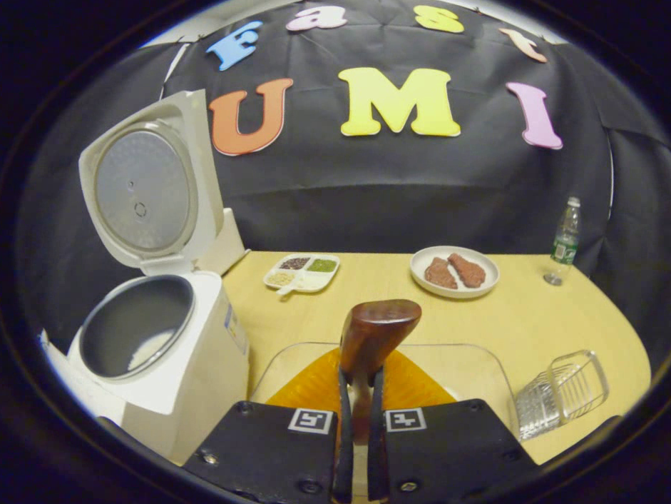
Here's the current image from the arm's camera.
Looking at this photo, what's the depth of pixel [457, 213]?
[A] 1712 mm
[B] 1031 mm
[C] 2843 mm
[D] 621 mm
[D]
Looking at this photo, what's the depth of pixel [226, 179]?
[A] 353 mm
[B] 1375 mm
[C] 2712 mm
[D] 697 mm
[D]
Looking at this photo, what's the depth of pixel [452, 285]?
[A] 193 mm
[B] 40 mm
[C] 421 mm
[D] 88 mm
[C]
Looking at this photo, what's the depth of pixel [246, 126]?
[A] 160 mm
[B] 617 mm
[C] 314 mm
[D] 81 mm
[B]
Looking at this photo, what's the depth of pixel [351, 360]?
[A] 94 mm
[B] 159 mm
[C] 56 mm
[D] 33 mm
[A]
